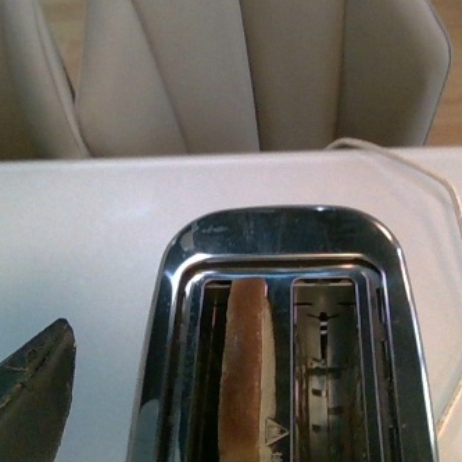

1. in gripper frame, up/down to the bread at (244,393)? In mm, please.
128 down
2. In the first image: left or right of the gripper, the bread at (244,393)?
left
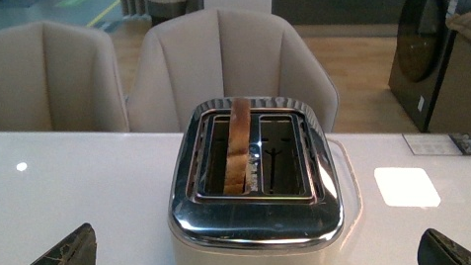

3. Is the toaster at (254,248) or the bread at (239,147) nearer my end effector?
toaster
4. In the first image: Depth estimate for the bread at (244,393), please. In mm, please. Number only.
256
